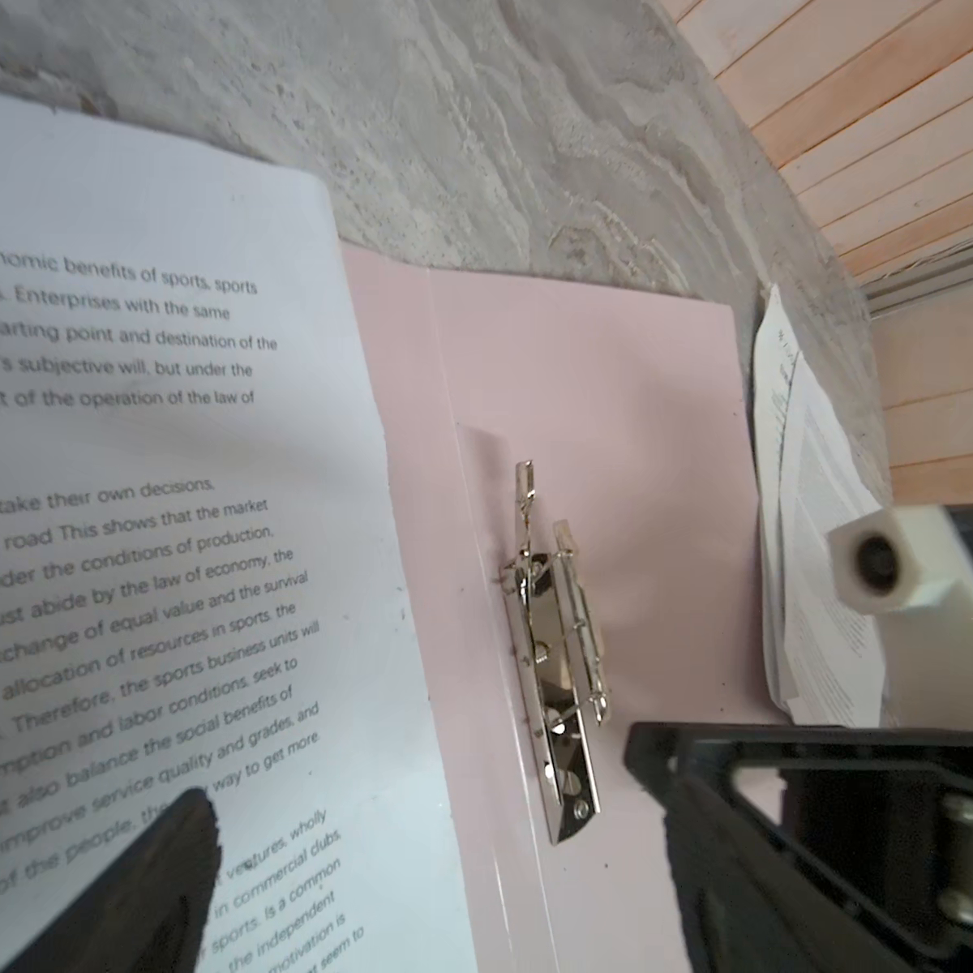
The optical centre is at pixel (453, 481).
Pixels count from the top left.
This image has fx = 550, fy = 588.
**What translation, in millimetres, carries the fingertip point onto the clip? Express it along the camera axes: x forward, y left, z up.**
(108, -43, 2)

